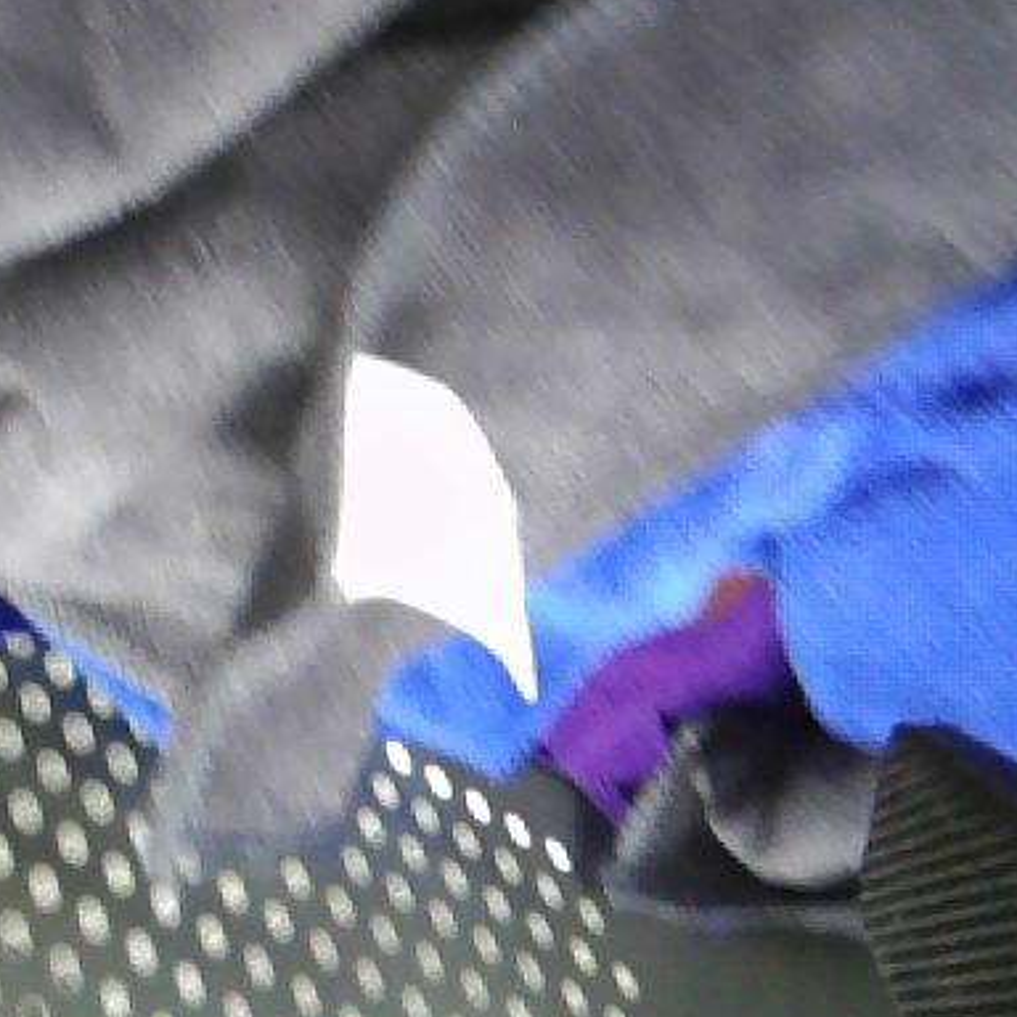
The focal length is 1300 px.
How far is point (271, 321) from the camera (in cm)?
17.3
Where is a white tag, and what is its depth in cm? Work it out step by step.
Location: (425, 509)
Edge pixels: (333, 538), (518, 519)
Span in pixels = sqrt((518 - 333)**2 + (538 - 519)**2) = 186 px
Actual span ~ 2.4 cm
Distance from the camera = focal length * actual span / span in pixels = 1300 * 2.4 / 186 = 16.8 cm
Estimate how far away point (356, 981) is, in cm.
26.9
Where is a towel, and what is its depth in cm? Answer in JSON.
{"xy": [46, 300], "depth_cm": 18.1}
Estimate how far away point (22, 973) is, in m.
0.237
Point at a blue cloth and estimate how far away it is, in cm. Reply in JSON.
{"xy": [917, 565], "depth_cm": 20.0}
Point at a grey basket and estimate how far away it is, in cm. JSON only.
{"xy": [46, 938], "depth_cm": 24.2}
